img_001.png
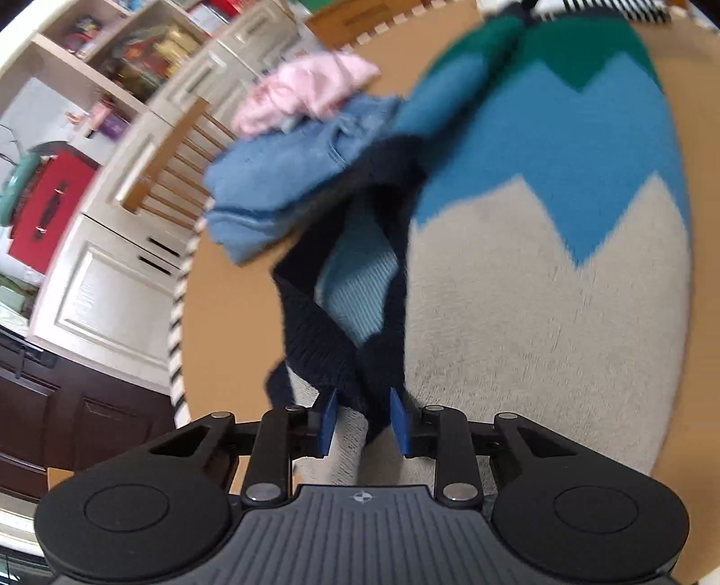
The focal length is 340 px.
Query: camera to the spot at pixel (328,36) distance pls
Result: 881 mm.
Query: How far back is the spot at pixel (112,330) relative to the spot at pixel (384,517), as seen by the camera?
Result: 911 mm.
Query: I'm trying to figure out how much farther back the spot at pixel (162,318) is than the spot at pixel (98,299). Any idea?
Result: 206 mm.
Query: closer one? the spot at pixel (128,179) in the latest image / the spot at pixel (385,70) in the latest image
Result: The spot at pixel (385,70) in the latest image.
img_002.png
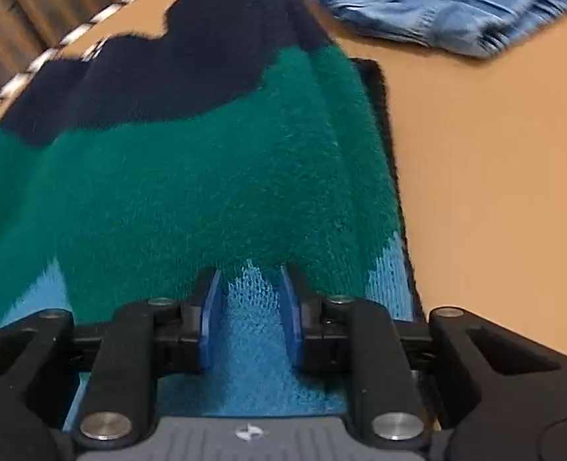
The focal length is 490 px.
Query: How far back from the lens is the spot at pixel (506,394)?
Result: 65 mm.
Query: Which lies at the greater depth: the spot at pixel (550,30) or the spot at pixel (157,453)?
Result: The spot at pixel (550,30).
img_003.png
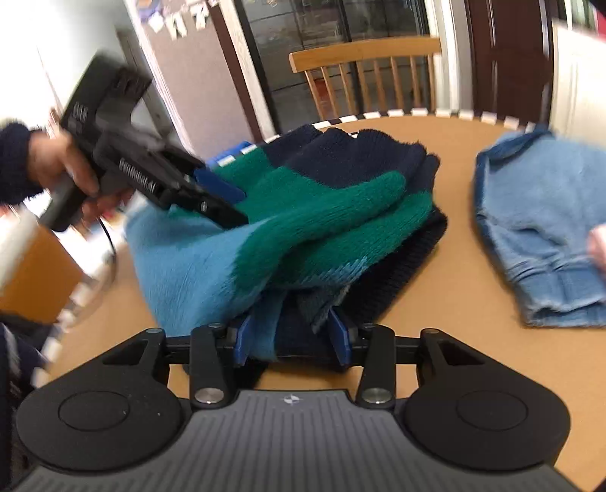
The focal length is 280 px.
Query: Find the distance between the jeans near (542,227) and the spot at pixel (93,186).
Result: 390 mm.
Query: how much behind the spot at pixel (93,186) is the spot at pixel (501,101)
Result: 1288 mm.
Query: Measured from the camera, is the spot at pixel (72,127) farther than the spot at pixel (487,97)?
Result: No.
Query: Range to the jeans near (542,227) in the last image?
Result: 182 mm.
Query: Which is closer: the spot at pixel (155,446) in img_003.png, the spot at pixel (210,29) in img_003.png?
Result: The spot at pixel (155,446) in img_003.png.
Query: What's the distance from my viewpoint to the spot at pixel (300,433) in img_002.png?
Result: 62 mm.
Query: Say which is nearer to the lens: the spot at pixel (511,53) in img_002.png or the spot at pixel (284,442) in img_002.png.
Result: The spot at pixel (284,442) in img_002.png.
